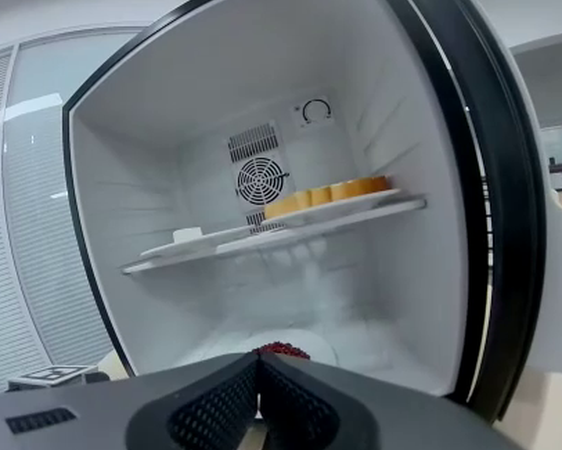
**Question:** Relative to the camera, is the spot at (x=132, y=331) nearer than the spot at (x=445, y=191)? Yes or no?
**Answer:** No.

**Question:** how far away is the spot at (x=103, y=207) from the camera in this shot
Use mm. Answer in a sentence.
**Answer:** The distance from the camera to the spot at (x=103, y=207) is 229 mm.

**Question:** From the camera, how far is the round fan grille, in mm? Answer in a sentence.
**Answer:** The round fan grille sits 356 mm from the camera.

